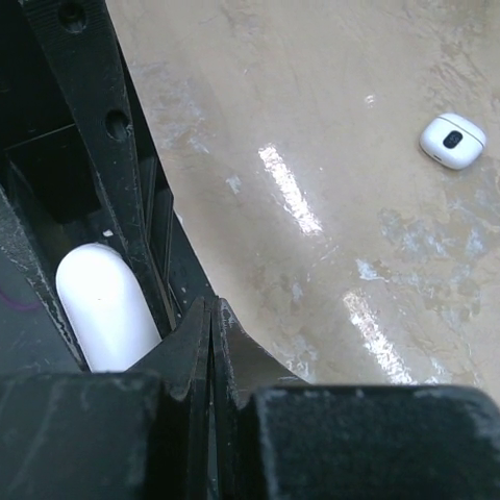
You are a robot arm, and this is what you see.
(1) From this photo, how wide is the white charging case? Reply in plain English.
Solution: That'd be about 52 millimetres.
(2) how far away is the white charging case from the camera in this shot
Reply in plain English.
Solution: Maybe 379 millimetres.
